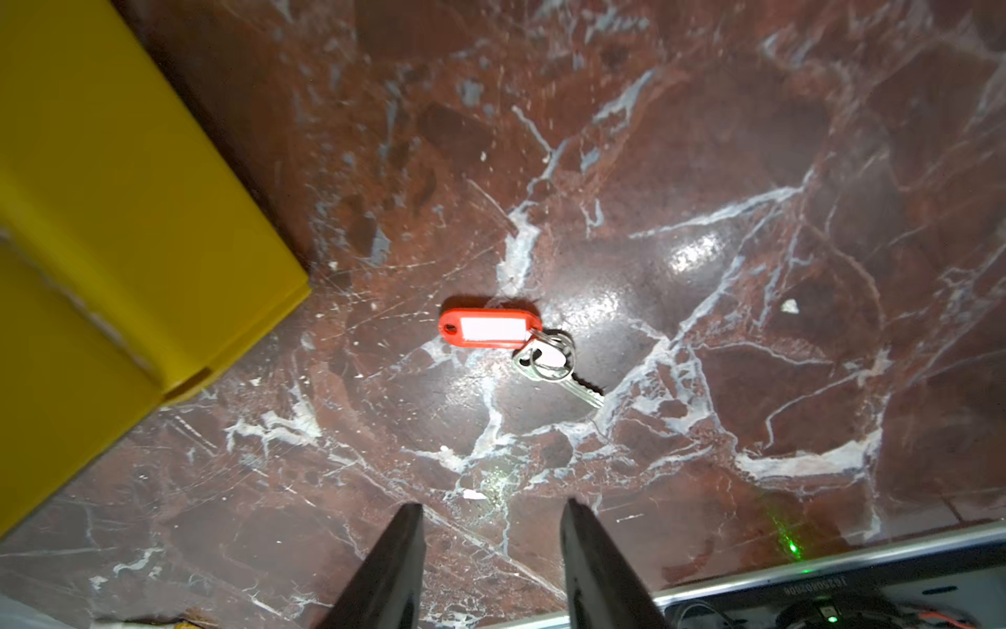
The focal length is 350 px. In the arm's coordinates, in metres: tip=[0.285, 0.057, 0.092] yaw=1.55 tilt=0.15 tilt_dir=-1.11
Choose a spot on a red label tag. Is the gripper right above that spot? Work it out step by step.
Red label tag: pixel (506, 338)
Spot straight below the gripper: (518, 336)
Gap right in the image: about -0.006 m
Gap up in the image: about -0.001 m
Image right, in the arm's axes = (cos(yaw), sin(yaw)) = (cos(1.55), sin(1.55)) = (0.021, 1.000)
Image up, in the arm's axes = (-sin(yaw), cos(yaw)) = (-1.000, 0.021)
Move = gap right * image right + gap up * image up = -0.006 * (0.021, 1.000) + (-0.001) * (-1.000, 0.021) = (0.001, -0.006) m
New position = tip + move = (0.285, 0.057) + (0.001, -0.006) = (0.286, 0.051) m
Length of the move = sqrt(0.001^2 + (-0.006)^2) = 0.006 m
Lined up (within 0.02 m)? 0.006 < 0.02, so yes
